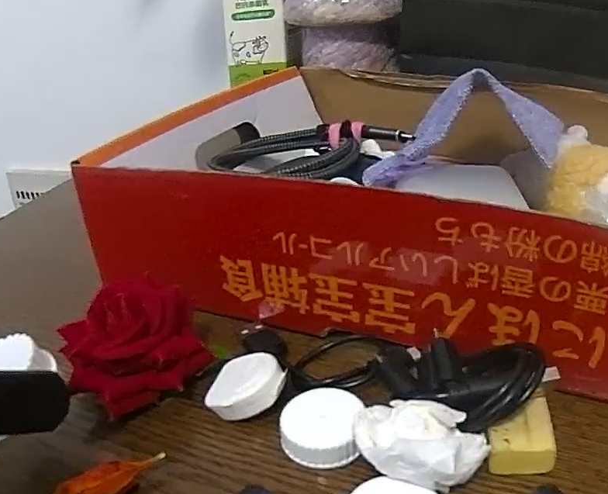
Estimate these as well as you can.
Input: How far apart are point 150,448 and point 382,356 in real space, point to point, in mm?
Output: 90 mm
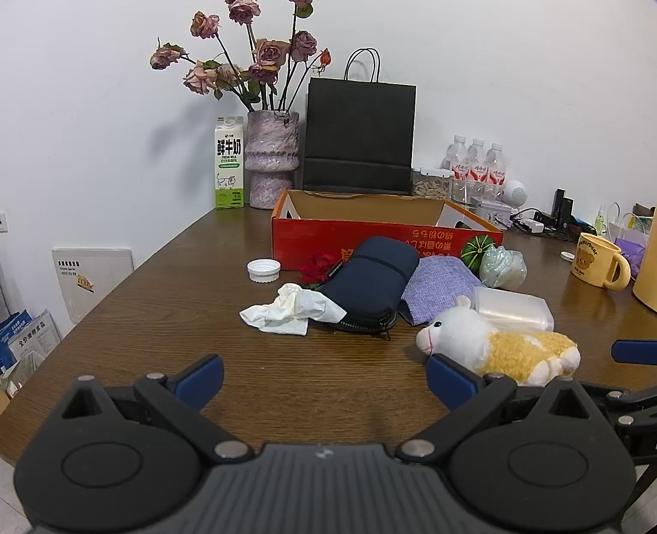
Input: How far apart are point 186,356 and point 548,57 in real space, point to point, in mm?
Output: 1194 mm
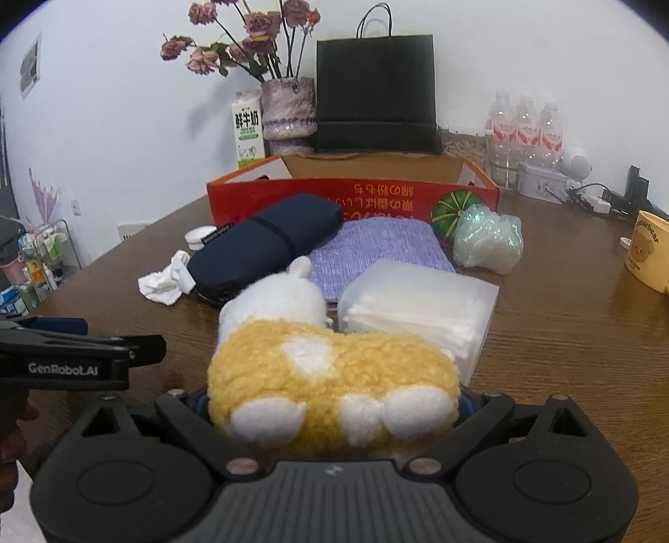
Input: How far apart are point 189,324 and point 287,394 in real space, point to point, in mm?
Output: 172 mm
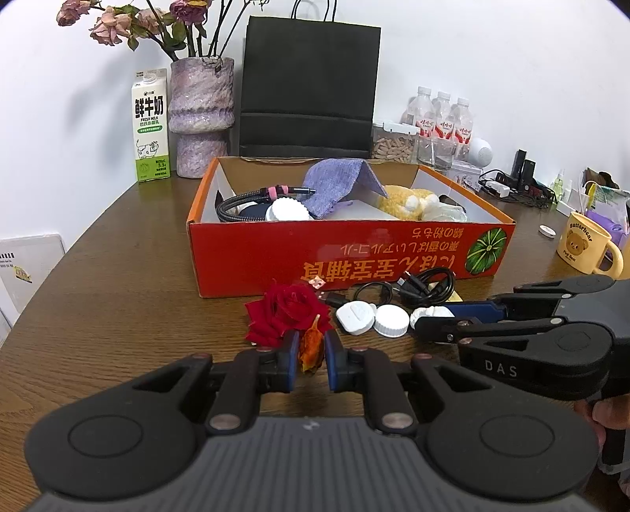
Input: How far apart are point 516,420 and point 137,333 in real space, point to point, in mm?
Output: 239 mm
